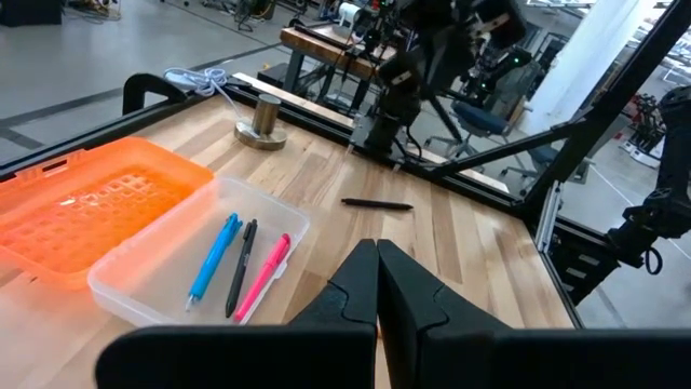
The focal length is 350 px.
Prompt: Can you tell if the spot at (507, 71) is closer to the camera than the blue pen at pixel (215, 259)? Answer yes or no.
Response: No

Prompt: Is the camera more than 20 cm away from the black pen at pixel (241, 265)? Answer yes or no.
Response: Yes

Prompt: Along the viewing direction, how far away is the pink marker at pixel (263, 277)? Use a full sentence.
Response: From where the picture was taken, the pink marker at pixel (263, 277) is about 38.3 cm away.

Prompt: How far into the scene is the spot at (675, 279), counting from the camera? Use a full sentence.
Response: The spot at (675, 279) appears at a camera distance of 309.4 cm.

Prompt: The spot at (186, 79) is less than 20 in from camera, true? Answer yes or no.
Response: No

